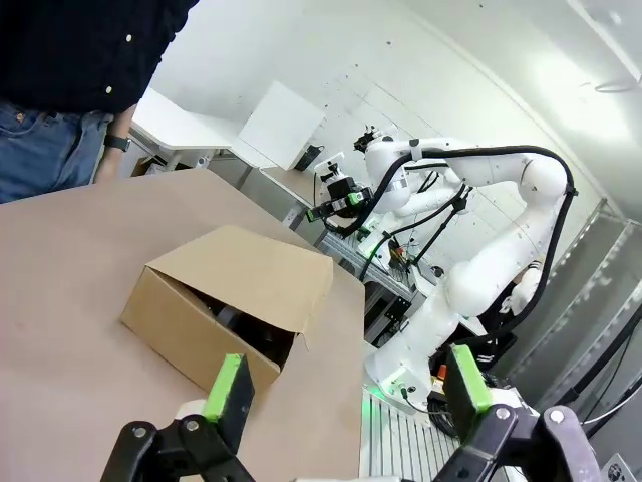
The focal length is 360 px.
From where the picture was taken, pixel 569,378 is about 2.33 m away.
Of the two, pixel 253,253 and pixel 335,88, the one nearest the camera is pixel 253,253.
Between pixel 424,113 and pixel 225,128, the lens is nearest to pixel 225,128.
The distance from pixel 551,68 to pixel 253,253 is 2.89 m.
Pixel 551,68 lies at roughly 2.19 m from the camera.
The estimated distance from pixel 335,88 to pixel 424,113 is 0.84 m.
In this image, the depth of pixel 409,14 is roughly 2.80 m.
